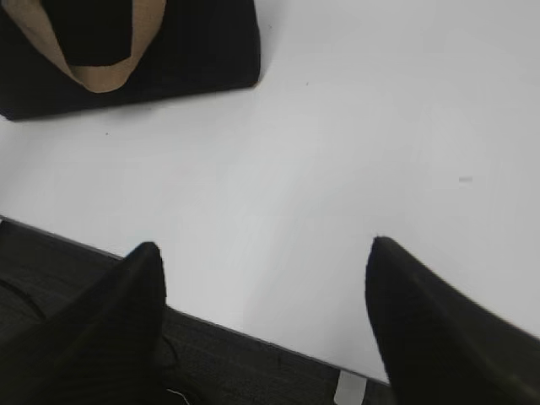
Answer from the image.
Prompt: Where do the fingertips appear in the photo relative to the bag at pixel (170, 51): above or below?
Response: Below

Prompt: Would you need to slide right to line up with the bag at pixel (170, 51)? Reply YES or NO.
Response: NO

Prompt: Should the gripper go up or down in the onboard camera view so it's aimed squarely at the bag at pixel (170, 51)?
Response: Up

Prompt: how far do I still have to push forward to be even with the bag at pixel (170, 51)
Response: 0.253 meters

